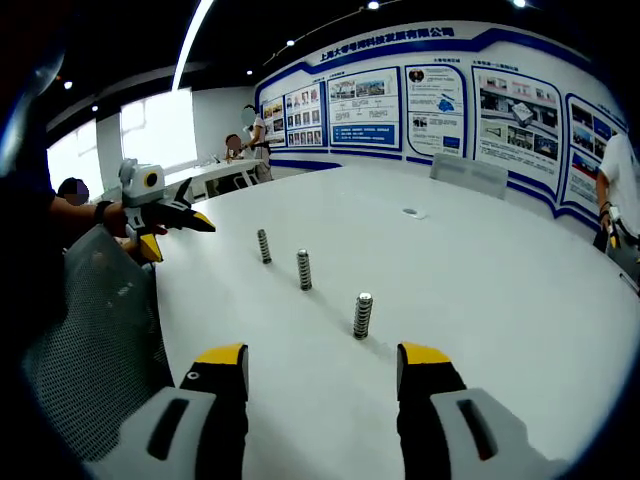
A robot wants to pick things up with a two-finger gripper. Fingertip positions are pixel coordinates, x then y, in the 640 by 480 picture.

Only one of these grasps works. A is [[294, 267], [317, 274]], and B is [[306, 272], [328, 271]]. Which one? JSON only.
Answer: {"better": "A", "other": "finger_hits_object"}

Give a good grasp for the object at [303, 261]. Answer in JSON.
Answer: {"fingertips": [[294, 271], [315, 271]]}

